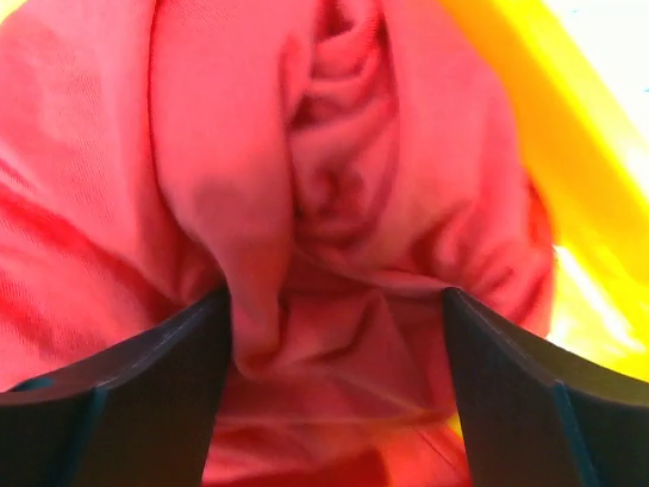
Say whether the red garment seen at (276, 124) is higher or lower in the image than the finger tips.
Higher
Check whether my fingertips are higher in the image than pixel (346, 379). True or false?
True
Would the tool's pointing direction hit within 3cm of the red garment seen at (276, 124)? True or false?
False
